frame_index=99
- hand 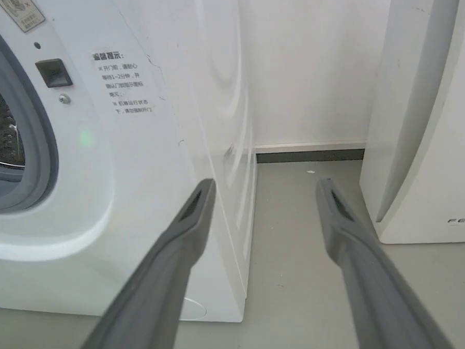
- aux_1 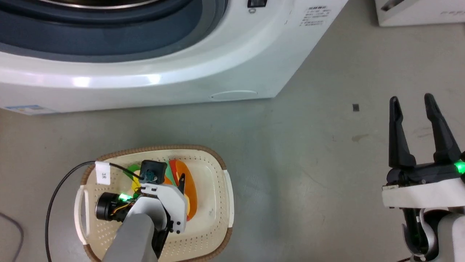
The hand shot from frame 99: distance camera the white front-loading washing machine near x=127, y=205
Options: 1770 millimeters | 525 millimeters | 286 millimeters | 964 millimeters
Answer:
286 millimeters
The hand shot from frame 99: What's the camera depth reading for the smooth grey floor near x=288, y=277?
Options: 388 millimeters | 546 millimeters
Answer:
546 millimeters
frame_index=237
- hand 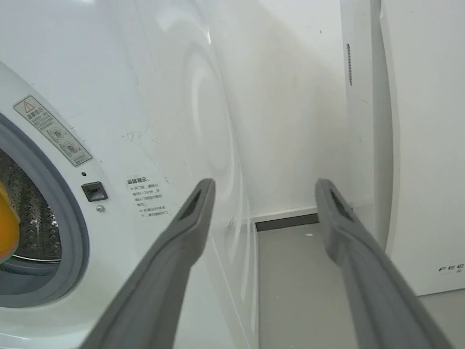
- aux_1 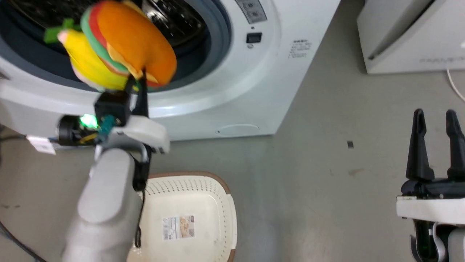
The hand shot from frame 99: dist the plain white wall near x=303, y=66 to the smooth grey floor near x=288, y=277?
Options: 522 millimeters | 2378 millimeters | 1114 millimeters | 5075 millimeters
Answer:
522 millimeters
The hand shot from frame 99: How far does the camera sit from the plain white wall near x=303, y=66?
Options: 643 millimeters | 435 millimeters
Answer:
643 millimeters
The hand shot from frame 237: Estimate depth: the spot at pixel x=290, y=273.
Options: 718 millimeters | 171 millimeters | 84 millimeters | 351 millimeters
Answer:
718 millimeters
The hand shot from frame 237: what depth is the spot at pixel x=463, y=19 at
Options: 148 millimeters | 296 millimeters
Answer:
296 millimeters
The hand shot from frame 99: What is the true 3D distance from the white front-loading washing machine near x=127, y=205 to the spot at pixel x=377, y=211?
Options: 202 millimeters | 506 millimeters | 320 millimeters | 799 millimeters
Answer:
506 millimeters
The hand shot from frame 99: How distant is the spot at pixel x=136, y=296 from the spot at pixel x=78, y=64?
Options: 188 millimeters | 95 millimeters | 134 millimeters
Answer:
188 millimeters
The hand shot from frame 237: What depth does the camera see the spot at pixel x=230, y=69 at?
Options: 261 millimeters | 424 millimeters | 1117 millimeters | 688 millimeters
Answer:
688 millimeters
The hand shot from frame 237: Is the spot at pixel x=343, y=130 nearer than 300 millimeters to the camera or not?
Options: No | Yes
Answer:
No
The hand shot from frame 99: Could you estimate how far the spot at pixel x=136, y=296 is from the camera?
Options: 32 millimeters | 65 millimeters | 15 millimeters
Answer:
65 millimeters
